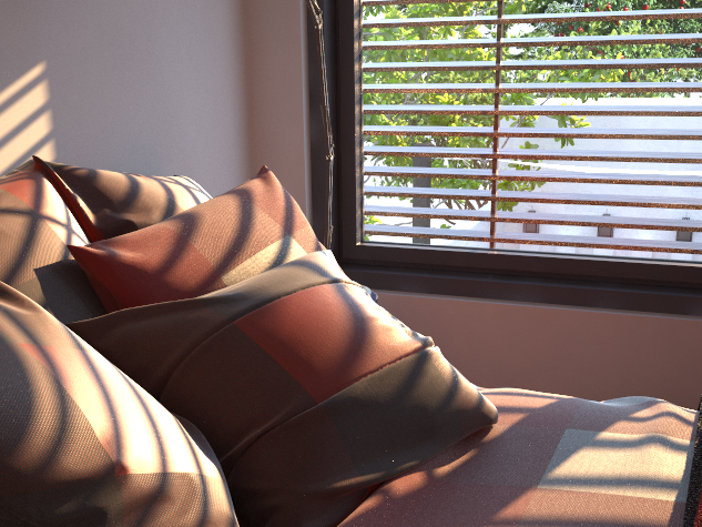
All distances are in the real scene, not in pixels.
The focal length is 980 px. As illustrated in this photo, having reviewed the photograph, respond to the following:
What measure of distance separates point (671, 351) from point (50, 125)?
1935 mm

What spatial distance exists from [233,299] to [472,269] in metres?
1.71

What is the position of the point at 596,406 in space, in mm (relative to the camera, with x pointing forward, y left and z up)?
(2076, -516, -302)

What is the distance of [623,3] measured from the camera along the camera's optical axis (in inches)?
121

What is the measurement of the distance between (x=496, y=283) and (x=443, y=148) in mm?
493

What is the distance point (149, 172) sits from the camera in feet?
9.34

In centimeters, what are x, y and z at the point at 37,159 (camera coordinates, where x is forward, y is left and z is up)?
(212, 68, 22)

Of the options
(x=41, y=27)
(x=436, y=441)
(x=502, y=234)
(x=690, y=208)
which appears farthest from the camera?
(x=502, y=234)

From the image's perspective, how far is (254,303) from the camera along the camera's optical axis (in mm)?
1803

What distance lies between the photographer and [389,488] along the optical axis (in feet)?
5.40

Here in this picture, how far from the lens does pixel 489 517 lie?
1.56 m

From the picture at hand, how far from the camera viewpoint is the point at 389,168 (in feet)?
11.4

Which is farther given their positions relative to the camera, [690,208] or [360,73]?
[360,73]

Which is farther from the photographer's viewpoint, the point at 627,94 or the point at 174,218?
the point at 627,94

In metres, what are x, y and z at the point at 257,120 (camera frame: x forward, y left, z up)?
(3.42, 0.32, 0.49)

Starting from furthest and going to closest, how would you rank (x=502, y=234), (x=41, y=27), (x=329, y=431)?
(x=502, y=234)
(x=41, y=27)
(x=329, y=431)

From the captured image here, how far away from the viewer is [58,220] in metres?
2.00

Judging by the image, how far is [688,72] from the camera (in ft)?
10.0

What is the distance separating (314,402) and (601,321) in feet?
5.58

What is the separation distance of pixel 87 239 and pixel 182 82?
102 cm

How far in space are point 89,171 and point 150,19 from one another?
2.49 ft

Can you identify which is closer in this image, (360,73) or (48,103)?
(48,103)

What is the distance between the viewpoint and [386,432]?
1.69 m
